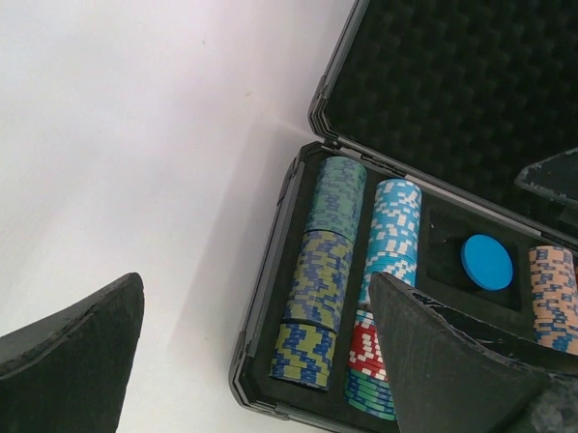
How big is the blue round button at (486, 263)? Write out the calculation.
Real span ≈ 4.8 cm
Opposite edges: (470, 238), (503, 287)
Span in pixels = sqrt((503 - 470)^2 + (287 - 238)^2) = 59 px
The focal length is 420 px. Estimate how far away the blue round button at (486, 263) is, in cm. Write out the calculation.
Depth = focal length * real span / span in pixels = 420 * 4.8 / 59 = 34.2 cm
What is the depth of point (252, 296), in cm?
31.4
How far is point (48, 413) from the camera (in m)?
0.082
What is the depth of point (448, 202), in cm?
36.0
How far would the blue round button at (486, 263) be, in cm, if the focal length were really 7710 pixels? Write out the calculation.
Depth = focal length * real span / span in pixels = 7710 * 4.8 / 59 = 627.3 cm
